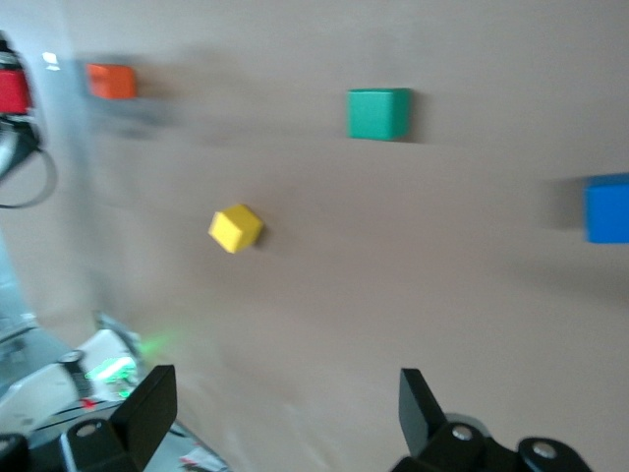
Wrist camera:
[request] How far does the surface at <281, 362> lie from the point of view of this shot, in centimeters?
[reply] 67.5 cm
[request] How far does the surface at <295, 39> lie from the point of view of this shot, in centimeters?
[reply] 45.7 cm
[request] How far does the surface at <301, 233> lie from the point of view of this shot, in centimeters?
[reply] 55.1 cm
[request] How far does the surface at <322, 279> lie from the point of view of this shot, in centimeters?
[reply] 55.7 cm
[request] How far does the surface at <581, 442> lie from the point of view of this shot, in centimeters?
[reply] 42.7 cm
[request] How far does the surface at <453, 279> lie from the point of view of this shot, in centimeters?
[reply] 44.8 cm
